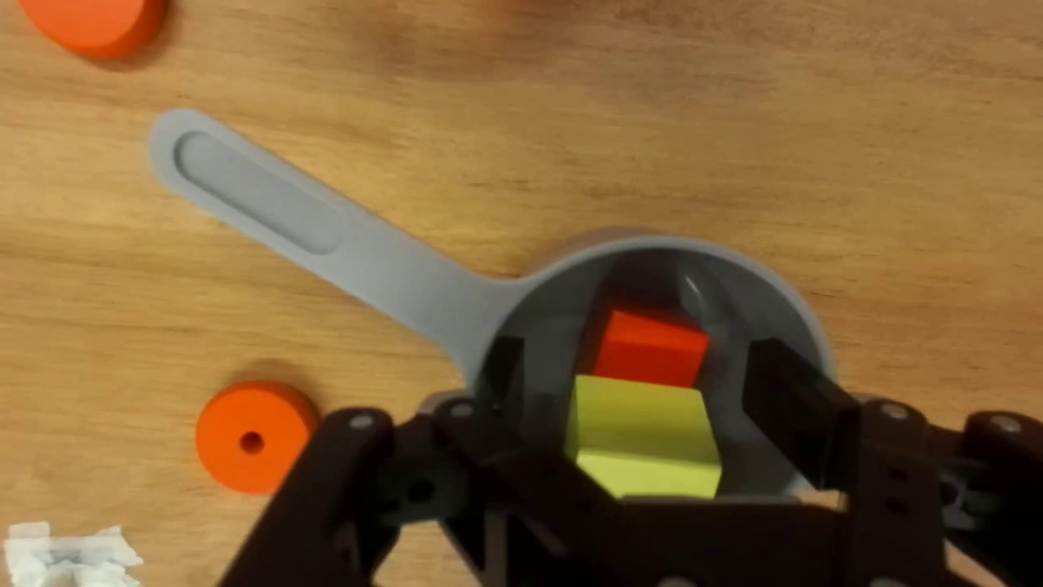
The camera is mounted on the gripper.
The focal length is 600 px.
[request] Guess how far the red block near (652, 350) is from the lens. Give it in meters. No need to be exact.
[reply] 0.17 m
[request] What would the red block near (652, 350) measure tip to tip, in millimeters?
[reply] 29 mm
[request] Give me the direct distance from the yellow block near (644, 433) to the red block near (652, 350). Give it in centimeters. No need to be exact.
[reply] 3 cm
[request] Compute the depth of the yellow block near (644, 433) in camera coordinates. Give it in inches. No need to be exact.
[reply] 6 in
